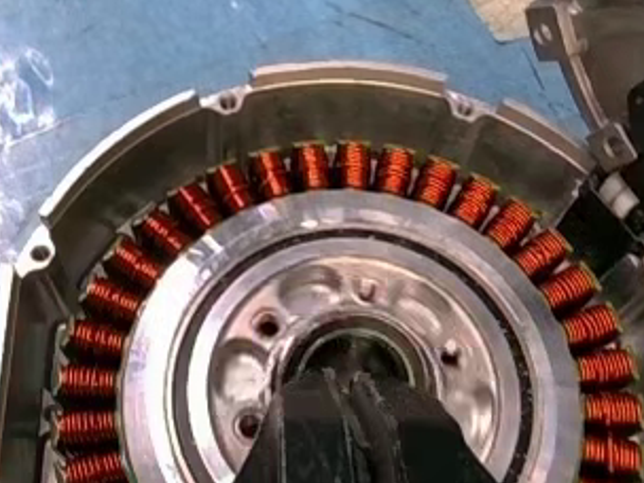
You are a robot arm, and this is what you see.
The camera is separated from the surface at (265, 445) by 3.2 inches.
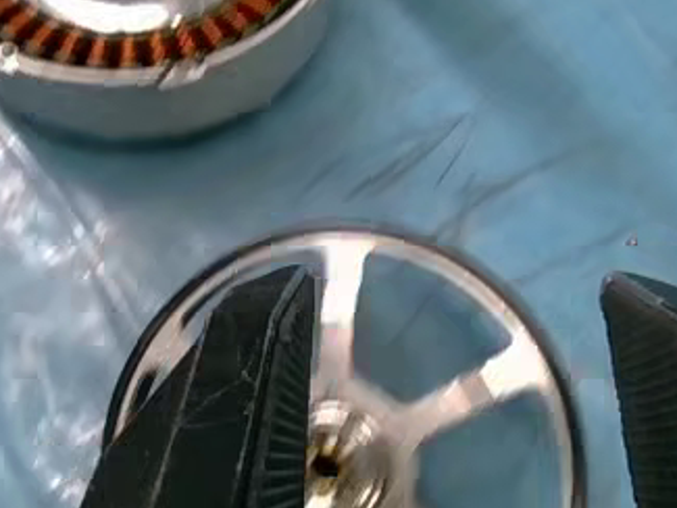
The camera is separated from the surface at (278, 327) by 3.3 inches.
